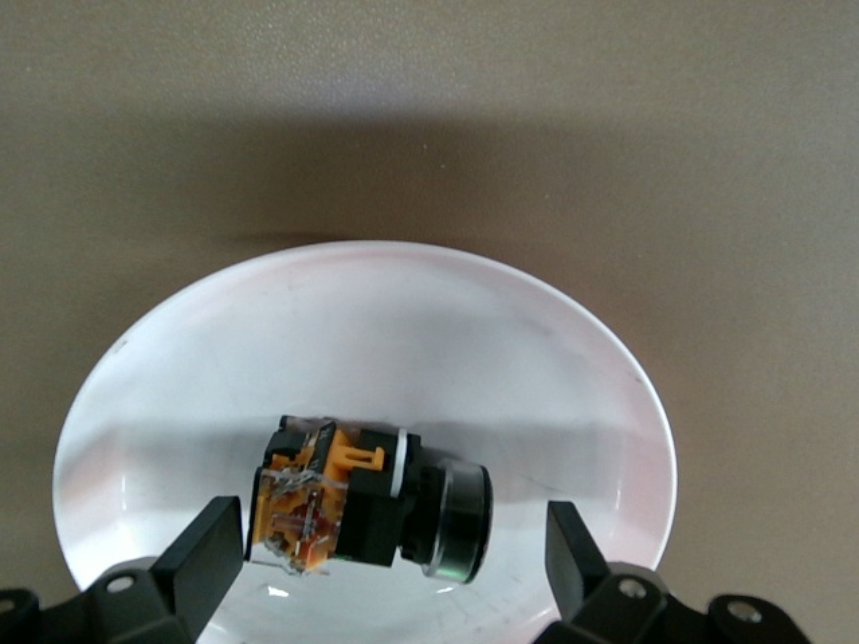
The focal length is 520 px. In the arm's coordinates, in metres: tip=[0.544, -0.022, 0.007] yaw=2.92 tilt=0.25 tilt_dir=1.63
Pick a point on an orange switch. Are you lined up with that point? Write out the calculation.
Orange switch: at (369, 499)
Going straight down, the gripper lands at: (398, 513)
Error right in the picture ≈ -0.008 m
Error up in the picture ≈ 0.020 m
Picture right, in the arm's axes = (cos(yaw), sin(yaw)) = (cos(2.92), sin(2.92)) = (-0.976, 0.220)
Picture up, in the arm's axes = (-sin(yaw), cos(yaw)) = (-0.220, -0.976)
Move = error right × picture right + error up × picture up = -0.008 × (-0.976, 0.220) + 0.020 × (-0.220, -0.976) = (0.003, -0.021) m
New position = tip + move = (0.544, -0.022) + (0.003, -0.021) = (0.547, -0.043) m
Length of the move = √(0.003² + (-0.021)²) = 0.021 m
Lined up (within 0.02 m)? 0.021 ≥ 0.02, so no
